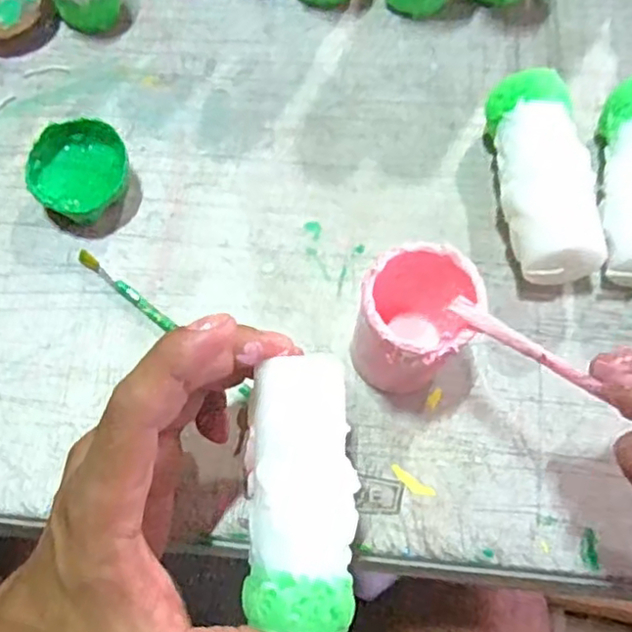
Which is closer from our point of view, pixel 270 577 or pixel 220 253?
pixel 270 577

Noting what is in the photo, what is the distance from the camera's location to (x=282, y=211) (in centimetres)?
38.0

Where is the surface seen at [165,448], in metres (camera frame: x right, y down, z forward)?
(-0.062, 0.055, 0.266)

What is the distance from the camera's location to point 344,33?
17.12 inches

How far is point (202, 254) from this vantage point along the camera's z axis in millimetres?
364

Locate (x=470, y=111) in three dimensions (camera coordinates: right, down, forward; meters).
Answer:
(0.085, -0.116, 0.418)

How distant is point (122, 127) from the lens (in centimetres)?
39.2

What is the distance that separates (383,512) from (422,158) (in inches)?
7.96

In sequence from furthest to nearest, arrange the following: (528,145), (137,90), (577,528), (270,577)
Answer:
1. (137,90)
2. (528,145)
3. (577,528)
4. (270,577)

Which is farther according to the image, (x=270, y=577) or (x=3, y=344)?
(x=3, y=344)

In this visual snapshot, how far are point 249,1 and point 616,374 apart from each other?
1.080 ft

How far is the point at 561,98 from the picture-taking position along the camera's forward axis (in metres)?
0.38

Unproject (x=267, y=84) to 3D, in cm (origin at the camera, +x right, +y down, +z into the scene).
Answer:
(-3.2, -13.7, 41.6)

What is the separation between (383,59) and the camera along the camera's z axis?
1.413 feet

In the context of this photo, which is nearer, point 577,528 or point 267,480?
point 267,480

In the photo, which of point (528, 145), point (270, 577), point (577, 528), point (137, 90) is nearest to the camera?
point (270, 577)

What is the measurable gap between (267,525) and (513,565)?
13.4 cm

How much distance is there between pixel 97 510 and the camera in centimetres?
22.0

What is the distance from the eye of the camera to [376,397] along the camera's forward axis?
0.34 metres

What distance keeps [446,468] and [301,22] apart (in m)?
0.28

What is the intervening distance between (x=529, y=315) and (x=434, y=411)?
0.07 m

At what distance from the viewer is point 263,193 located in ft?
1.26

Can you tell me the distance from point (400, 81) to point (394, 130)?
0.04 m
